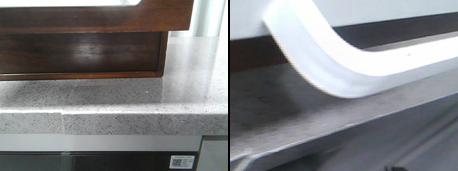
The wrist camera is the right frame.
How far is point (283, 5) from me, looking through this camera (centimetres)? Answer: 10
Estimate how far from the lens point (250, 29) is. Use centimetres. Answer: 11
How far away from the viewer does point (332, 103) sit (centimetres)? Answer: 34
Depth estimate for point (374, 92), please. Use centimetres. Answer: 12
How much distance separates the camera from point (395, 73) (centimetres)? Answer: 11
